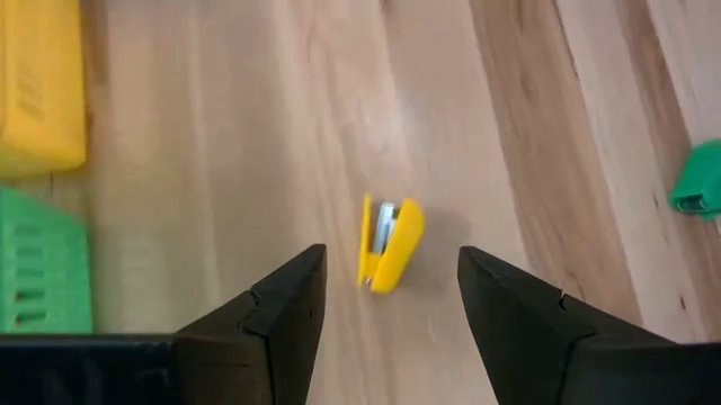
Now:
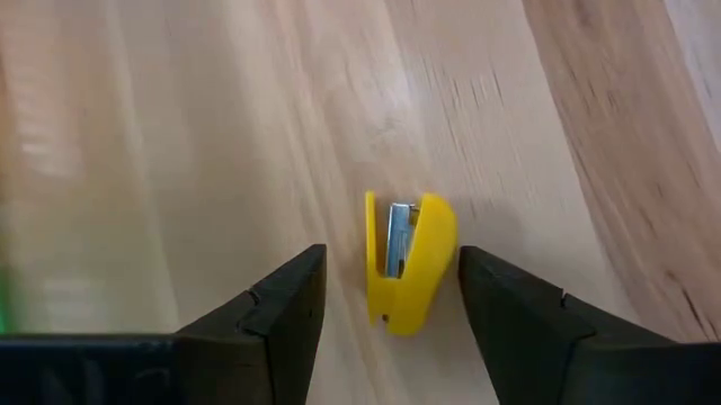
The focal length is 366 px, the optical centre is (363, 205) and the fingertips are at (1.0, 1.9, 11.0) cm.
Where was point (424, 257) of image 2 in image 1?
[400, 241]
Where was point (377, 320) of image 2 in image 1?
[364, 280]
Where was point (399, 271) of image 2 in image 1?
[382, 250]
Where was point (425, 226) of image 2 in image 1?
[403, 221]
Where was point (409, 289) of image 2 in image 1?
[388, 262]
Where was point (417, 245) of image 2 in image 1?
[396, 233]
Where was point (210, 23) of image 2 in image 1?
[264, 65]
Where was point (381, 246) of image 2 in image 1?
[371, 233]
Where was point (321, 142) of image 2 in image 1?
[336, 159]
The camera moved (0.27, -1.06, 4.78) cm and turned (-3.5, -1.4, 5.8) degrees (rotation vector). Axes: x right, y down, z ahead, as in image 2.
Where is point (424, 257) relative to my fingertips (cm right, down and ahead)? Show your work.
Match in image 1: (400, 241)
Lens distortion: small
With the camera's turn undone = (400, 241) rotated by (3.5, 1.4, -5.8) degrees = (411, 214)
Parallax in y = 214 − 257 = -43 px
Pixels from centre = 214 − 205 = 9 px
Depth = (focal length × move down − pixels from centre × move ahead) ÷ parallax = (366 × (-1.06) − 9 × 4.78) ÷ (-43) = (-387.96 − 43.02) ÷ (-43) = -430.98 ÷ (-43) = 10.0 cm
Right of the camera = (x − centre x) × depth ÷ focal length = (424 − 363) × 10.0 ÷ 366 = 1.7 cm
Down from the camera = (y − centre y) × depth ÷ focal length = (257 − 205) × 10.0 ÷ 366 = 1.4 cm
From the fingertips = (right, down, depth) − fingertips = (1.7, 1.4, 10.0) − (1.0, 1.9, 11.0) = (0.7, -0.5, -1.0) cm
Between the fingers? yes
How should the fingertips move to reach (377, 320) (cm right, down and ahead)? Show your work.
Match in image 1: (364, 280)
Lens distortion: small
With the camera's turn undone = (364, 280) rotated by (3.5, 1.4, -5.8) degrees = (379, 256)
Parallax in y = 256 − 320 = -64 px
Pixels from centre = 256 − 205 = 51 px
Depth = (focal length × move down − pixels from centre × move ahead) ÷ parallax = (366 × (-1.06) − 51 × 4.78) ÷ (-64) = (-387.96 − 243.78) ÷ (-64) = -631.74 ÷ (-64) = 9.9 cm
Right of the camera = (x − centre x) × depth ÷ focal length = (377 − 363) × 9.9 ÷ 366 = 0.4 cm
Down from the camera = (y − centre y) × depth ÷ focal length = (320 − 205) × 9.9 ÷ 366 = 3.1 cm
From the fingertips = (right, down, depth) − fingertips = (0.4, 3.1, 9.9) − (1.0, 1.9, 11.0) = (-0.6, 1.2, -1.1) cm
Between the fingers? yes
